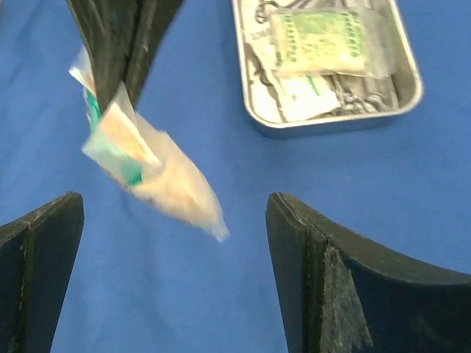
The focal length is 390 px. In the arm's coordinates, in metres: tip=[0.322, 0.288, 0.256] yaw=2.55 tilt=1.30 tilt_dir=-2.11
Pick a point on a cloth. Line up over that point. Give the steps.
Cloth: pixel (170, 307)
Where the gripper would land: (186, 218)
Gap right in the picture: about -0.048 m
Gap up in the picture: about -0.030 m
Picture right, in the arm's axes = (cos(yaw), sin(yaw)) = (cos(2.55), sin(2.55)) = (-0.830, 0.558)
Picture up, in the arm's axes = (-sin(yaw), cos(yaw)) = (-0.558, -0.830)
Move = gap right * picture right + gap up * picture up = -0.048 * (-0.830, 0.558) + (-0.030) * (-0.558, -0.830) = (0.057, -0.002) m
Goal = tip + move = (0.322, 0.288) + (0.057, -0.002) = (0.379, 0.286) m
Length of the move = sqrt(0.057^2 + (-0.002)^2) = 0.057 m
Already lined up (within 0.02 m)? 0.057 >= 0.02, so no
